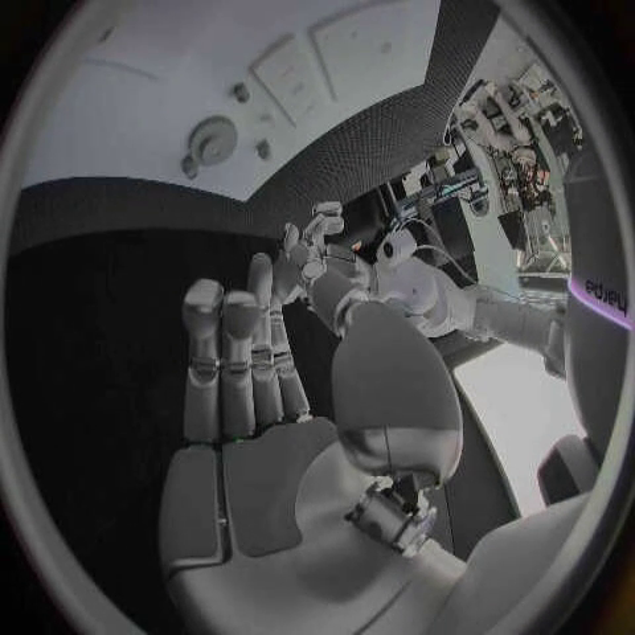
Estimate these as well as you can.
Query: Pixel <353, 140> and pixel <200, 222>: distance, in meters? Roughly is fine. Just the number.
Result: 0.34
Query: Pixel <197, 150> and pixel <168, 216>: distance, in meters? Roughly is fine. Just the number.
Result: 0.14
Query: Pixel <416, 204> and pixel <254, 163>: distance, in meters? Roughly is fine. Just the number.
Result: 1.02
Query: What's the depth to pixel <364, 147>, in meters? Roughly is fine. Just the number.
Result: 0.32
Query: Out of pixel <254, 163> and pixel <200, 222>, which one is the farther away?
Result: pixel <200, 222>
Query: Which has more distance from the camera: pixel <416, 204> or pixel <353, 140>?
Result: pixel <416, 204>
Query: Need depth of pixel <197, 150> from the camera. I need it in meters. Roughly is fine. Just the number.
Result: 0.15
